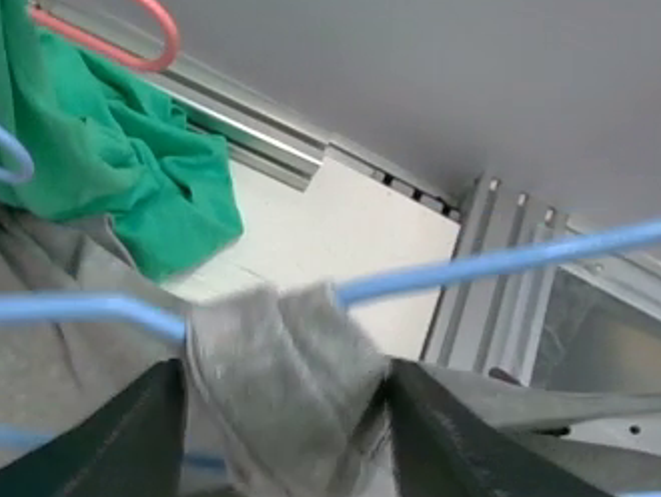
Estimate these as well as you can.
Please tell me whether the surface at 411,15 or the surface at 327,357 is farther from the camera.
=> surface at 411,15
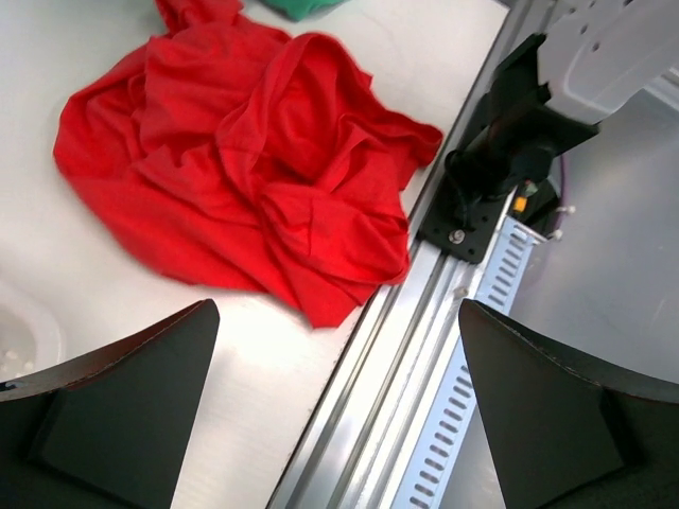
Please tell me whether the surface at 612,406 or the surface at 218,398 is farther from the camera.
=> surface at 218,398
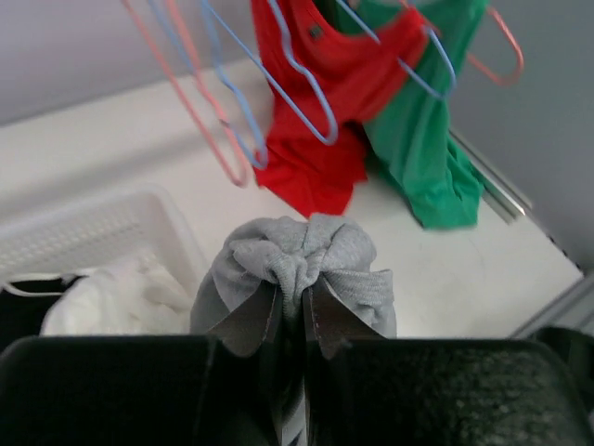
Please tell me whether the surface at 167,402 or the surface at 122,184 is farther from the camera.
=> surface at 122,184
